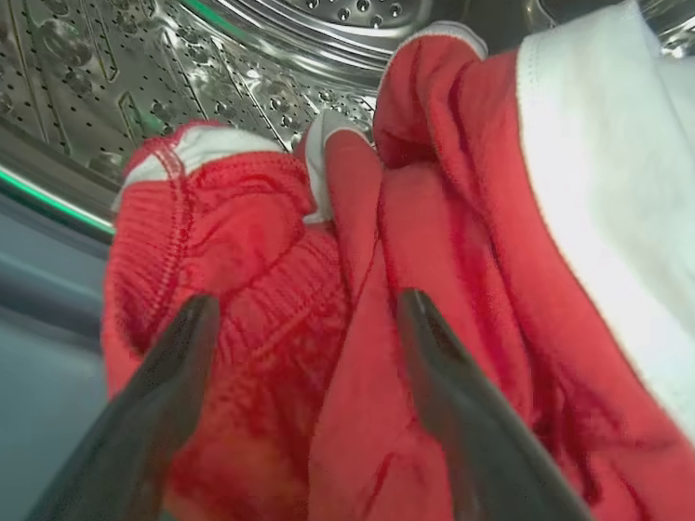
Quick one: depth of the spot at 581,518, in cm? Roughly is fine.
It's about 6 centimetres away.

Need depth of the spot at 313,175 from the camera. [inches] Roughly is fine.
The camera is 5 inches from the spot at 313,175.

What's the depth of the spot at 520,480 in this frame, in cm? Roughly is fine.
I'd say 6 centimetres.

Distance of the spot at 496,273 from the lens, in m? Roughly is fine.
Somewhere near 0.10 metres.

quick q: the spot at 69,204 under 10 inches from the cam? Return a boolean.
True

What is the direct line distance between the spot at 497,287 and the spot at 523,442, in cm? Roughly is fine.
About 4 centimetres, straight-line.

